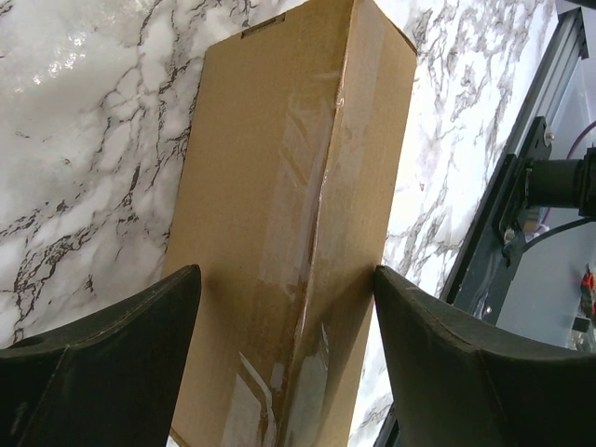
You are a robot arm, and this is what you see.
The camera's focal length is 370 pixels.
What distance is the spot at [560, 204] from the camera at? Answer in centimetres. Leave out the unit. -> 45.6
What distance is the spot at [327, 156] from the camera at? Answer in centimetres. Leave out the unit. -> 11.3
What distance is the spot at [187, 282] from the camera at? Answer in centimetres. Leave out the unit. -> 13.2
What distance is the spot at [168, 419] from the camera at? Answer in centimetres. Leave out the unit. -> 11.3
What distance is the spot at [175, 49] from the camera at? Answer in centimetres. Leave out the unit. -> 17.8
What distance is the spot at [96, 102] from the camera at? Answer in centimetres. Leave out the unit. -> 15.8
